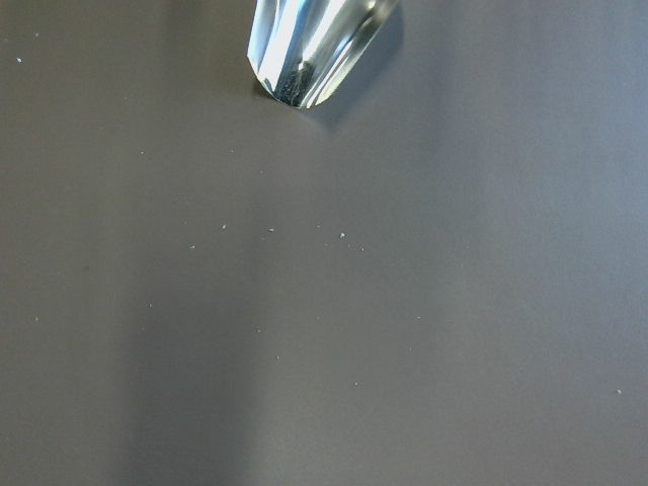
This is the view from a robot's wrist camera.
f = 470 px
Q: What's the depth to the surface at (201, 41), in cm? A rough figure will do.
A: 35 cm
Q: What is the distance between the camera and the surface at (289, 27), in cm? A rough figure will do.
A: 33 cm
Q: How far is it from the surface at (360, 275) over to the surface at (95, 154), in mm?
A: 216 mm
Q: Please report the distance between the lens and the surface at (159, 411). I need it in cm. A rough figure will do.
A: 33 cm
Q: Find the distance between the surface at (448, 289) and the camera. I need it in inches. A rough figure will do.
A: 13 in
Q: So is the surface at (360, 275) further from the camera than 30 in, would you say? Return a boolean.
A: False
